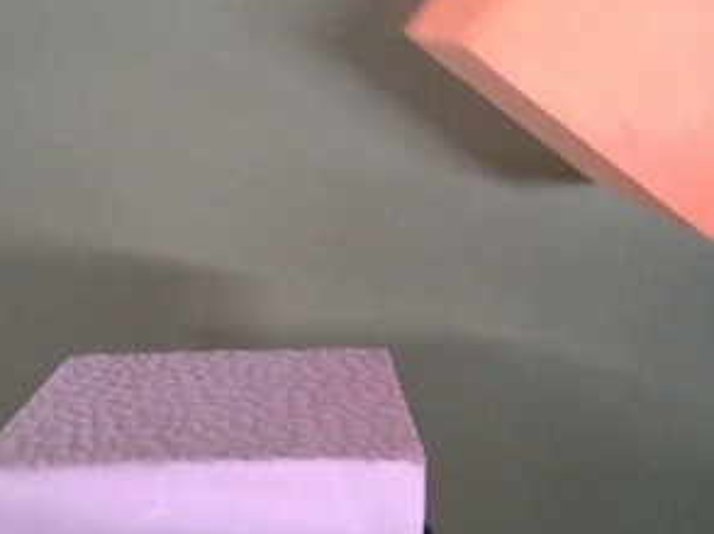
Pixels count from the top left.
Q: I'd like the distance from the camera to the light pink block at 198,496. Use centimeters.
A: 11.9 cm
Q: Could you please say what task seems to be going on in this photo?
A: Possibly handling or moving blocks
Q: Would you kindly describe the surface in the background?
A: It is a plain, greyish surface with soft shadows across it.
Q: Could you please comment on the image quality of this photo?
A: The image is somewhat soft and grainy, with little sharp detail in the background.
